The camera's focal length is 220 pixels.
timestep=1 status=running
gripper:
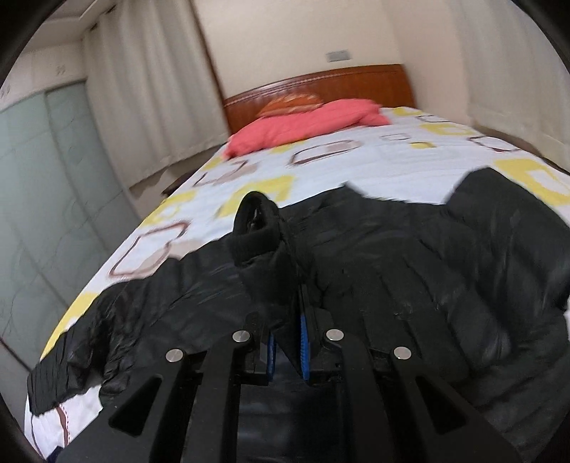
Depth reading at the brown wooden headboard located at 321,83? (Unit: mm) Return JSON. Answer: {"answer_mm": 1213}
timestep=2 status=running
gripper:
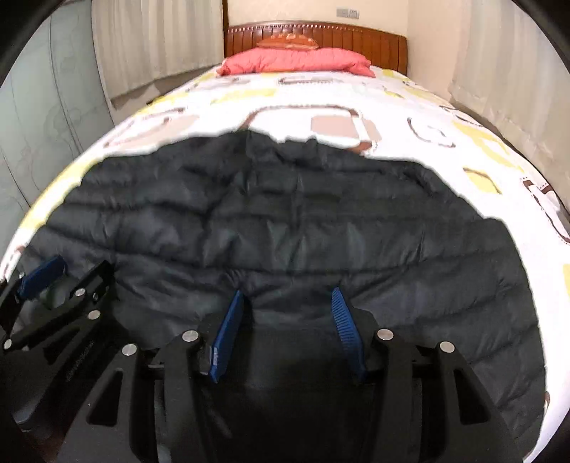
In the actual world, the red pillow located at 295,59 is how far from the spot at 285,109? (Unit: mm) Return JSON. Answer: {"answer_mm": 814}
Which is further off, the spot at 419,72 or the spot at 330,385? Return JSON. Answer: {"answer": "spot at 419,72"}
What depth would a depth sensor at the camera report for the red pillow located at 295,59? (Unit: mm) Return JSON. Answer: {"answer_mm": 860}
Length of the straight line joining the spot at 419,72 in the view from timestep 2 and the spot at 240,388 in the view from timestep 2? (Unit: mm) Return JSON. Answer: {"answer_mm": 1704}
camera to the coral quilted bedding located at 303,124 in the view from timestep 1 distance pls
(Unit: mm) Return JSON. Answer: {"answer_mm": 988}
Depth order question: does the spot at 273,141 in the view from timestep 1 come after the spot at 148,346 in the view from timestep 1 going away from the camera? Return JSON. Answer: {"answer": true}
